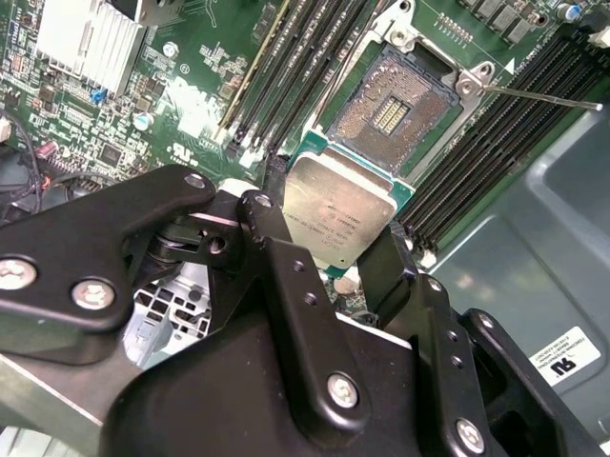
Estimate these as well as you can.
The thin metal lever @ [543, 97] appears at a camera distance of 16.1 cm.
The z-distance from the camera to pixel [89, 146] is 23.3 cm.
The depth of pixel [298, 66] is 20.2 cm.
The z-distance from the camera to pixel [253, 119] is 21.7 cm.
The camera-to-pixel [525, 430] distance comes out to 9.1 cm.
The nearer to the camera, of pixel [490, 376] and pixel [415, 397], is pixel [415, 397].
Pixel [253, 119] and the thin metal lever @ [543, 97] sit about 14.4 cm from each other.
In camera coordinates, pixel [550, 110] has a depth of 20.9 cm.
